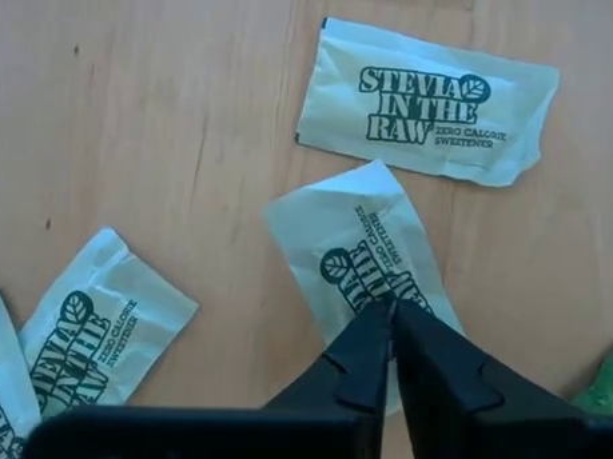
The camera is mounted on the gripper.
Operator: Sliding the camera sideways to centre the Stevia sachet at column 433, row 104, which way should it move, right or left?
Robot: Right
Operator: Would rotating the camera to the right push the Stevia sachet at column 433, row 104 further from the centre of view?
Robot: No
